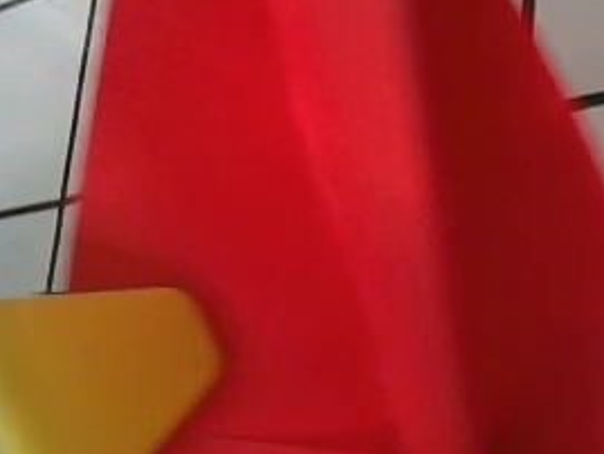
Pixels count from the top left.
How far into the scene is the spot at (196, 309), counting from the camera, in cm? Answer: 14.0 cm
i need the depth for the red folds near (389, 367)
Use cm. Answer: 13.2 cm
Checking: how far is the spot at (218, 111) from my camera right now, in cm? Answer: 14.8 cm
